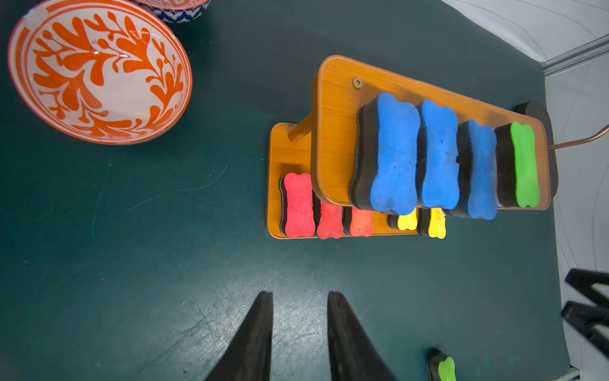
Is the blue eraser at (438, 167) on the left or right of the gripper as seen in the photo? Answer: right
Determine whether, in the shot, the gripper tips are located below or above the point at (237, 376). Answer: above
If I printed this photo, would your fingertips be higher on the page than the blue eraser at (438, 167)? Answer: no
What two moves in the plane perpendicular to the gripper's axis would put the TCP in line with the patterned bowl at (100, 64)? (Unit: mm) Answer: left: 183 mm / up: 92 mm
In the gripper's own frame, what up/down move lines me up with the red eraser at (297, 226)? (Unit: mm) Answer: down: 63 mm
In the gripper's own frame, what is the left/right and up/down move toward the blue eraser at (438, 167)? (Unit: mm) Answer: right: 94 mm / up: 32 mm
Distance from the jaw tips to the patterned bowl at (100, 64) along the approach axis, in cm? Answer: 15.7 cm
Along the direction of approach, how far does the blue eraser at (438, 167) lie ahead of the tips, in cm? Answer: 7.2 cm
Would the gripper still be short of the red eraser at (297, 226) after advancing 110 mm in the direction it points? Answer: yes
